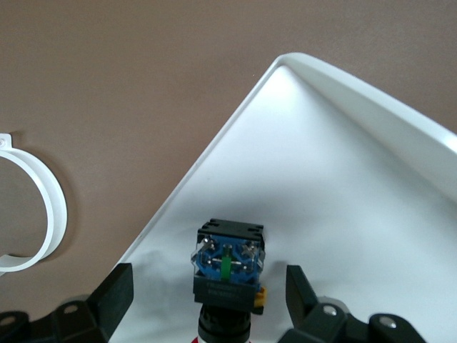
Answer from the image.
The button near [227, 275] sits 2.6 centimeters from the gripper's fingertips.
